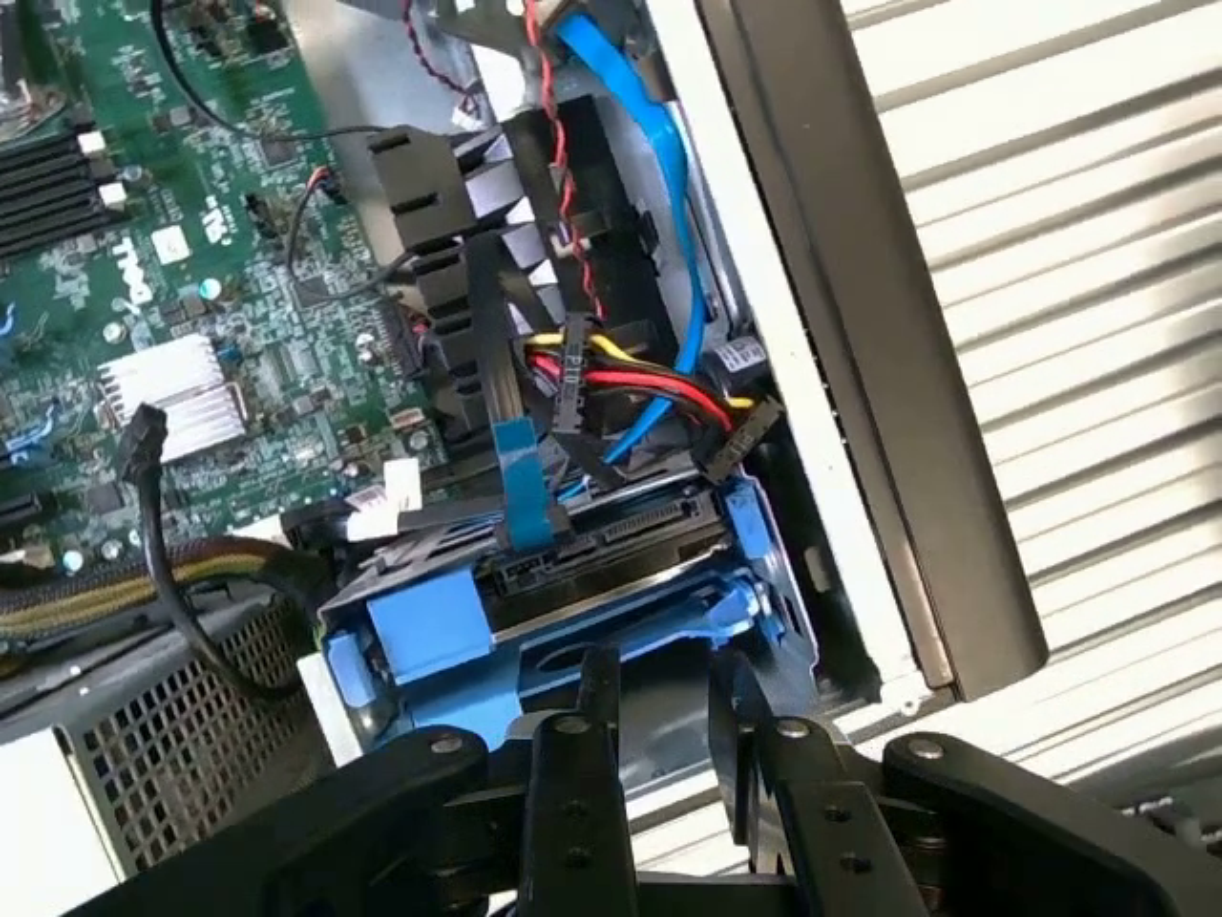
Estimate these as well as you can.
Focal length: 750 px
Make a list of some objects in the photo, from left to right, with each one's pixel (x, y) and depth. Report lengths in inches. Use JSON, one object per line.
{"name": "black memory slot", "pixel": [48, 201], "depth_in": 11.7}
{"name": "black memory slot", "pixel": [50, 214], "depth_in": 11.7}
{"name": "black memory slot", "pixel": [63, 167], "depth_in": 11.6}
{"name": "black power connector cable", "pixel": [140, 449], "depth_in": 9.7}
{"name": "silver heat sink", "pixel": [184, 379], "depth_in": 11.7}
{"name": "green motherboard", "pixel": [193, 255], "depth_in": 12.1}

